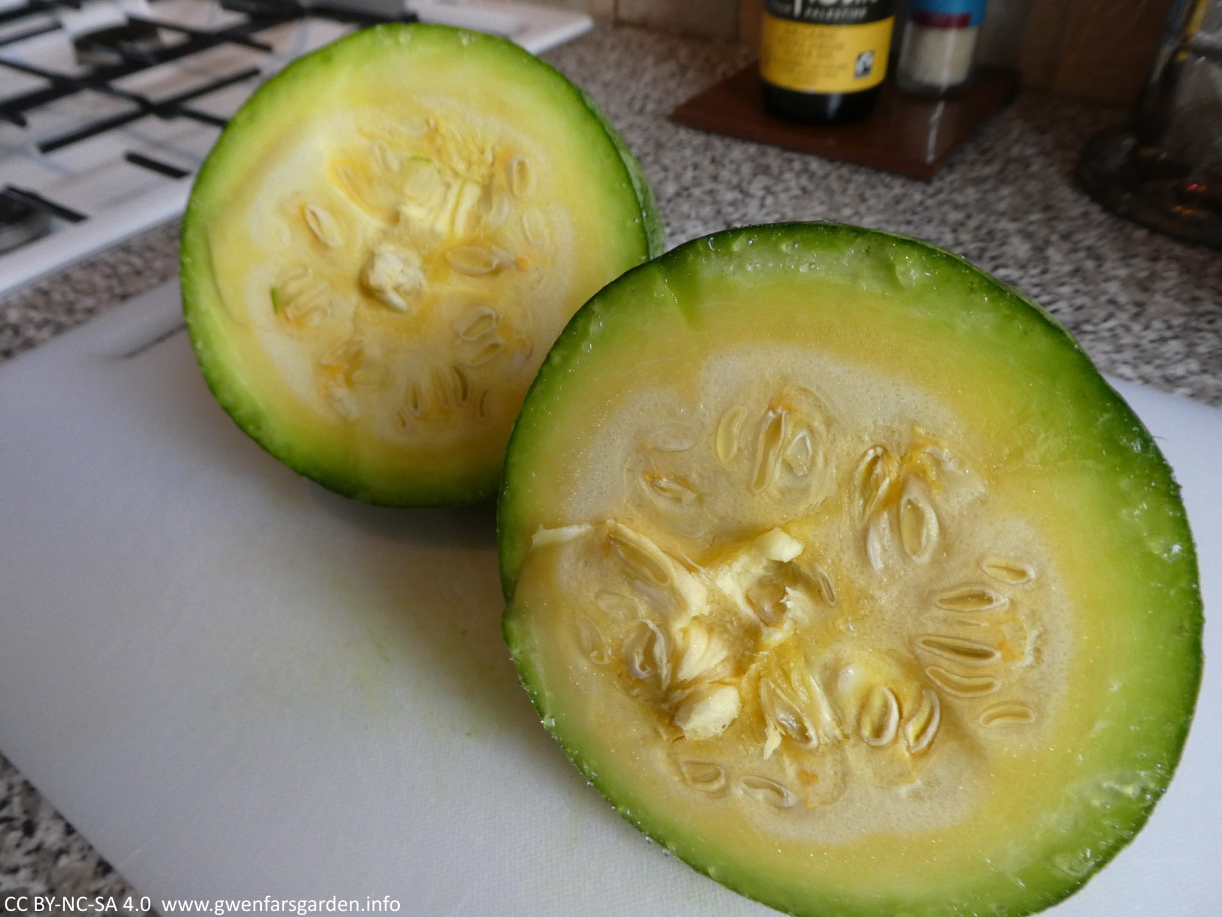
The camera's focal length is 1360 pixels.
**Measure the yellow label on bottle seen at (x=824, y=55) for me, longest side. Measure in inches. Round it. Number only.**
2

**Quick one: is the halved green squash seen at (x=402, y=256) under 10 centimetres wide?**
No

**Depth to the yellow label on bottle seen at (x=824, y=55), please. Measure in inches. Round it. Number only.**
24

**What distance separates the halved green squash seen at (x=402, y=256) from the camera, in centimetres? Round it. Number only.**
40

